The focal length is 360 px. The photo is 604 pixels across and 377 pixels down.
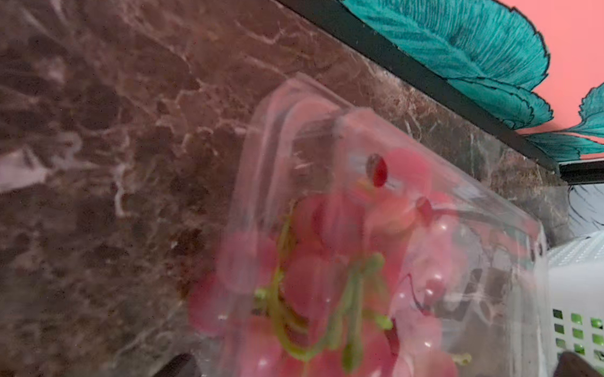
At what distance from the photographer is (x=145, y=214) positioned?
0.424ft

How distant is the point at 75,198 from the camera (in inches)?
4.66

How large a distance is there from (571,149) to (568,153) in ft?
0.085

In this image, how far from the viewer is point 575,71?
26.5 cm

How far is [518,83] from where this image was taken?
29.3 centimetres

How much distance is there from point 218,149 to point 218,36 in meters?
0.041

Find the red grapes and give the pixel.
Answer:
[314,285]

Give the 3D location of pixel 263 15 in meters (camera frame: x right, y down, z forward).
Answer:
(-0.016, -0.071, 0.161)

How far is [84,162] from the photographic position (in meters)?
0.120

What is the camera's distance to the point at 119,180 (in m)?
0.125

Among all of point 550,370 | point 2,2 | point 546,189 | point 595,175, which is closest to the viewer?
point 2,2

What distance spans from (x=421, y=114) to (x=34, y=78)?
197 mm

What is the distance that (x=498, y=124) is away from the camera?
35.6cm

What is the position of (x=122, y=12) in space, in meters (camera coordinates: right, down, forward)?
(-0.056, -0.054, 0.127)

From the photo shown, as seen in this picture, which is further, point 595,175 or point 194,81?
point 595,175

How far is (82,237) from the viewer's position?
0.391 ft

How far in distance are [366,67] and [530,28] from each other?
0.427ft

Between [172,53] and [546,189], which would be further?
[546,189]

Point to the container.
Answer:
(308, 122)
